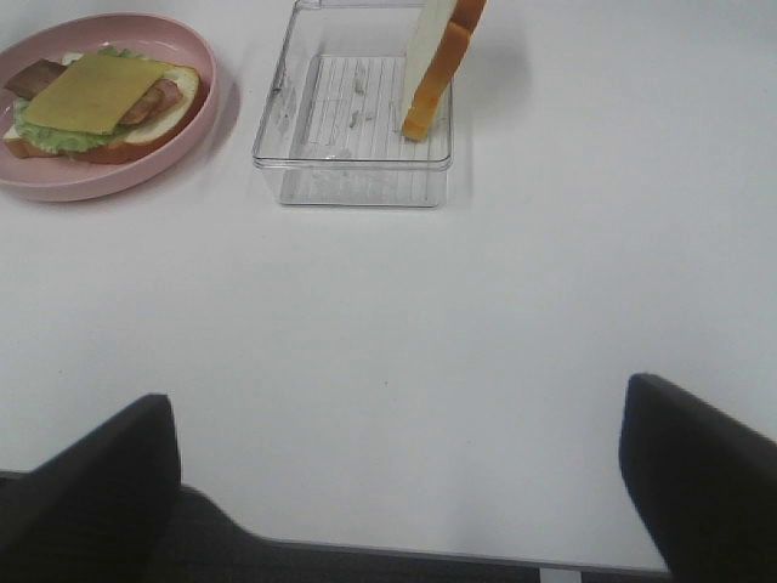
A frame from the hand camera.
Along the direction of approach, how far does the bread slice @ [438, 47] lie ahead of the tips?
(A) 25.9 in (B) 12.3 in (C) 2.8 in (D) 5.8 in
(B) 12.3 in
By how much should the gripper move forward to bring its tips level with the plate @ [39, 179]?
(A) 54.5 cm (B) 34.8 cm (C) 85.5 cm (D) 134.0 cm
(B) 34.8 cm
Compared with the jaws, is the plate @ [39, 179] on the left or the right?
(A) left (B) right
(A) left
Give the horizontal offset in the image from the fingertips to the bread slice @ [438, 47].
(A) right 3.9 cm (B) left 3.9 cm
(A) right 3.9 cm
